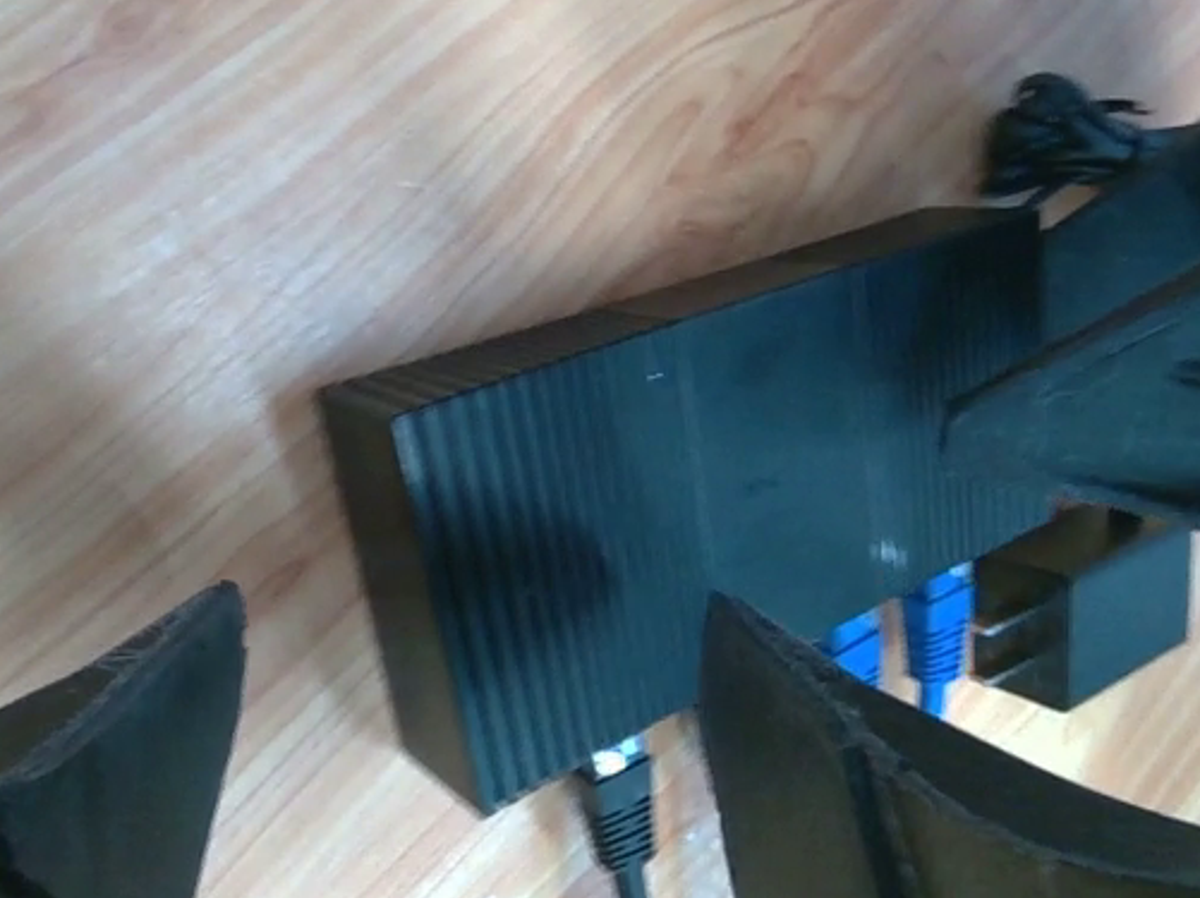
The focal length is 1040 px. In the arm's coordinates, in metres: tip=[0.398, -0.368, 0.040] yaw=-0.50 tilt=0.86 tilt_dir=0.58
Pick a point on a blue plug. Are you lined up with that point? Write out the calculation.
Blue plug: pixel (940, 645)
Going straight down, the gripper lands at: (466, 595)
Gap right in the picture ≈ 0.124 m
Gap up in the picture ≈ -0.030 m
Picture right, in the arm's axes = (cos(yaw), sin(yaw)) = (cos(-0.50), sin(-0.50)) = (0.878, -0.479)
Picture up, in the arm's axes = (-sin(yaw), cos(yaw)) = (0.479, 0.878)
Move = gap right × picture right + gap up × picture up = 0.124 × (0.878, -0.479) + (-0.030) × (0.479, 0.878) = (0.095, -0.086) m
New position = tip + move = (0.398, -0.368) + (0.095, -0.086) = (0.493, -0.454) m
Length of the move = √(0.095² + (-0.086)²) = 0.128 m
Lined up (within 0.02 m)? 0.128 ≥ 0.02, so no
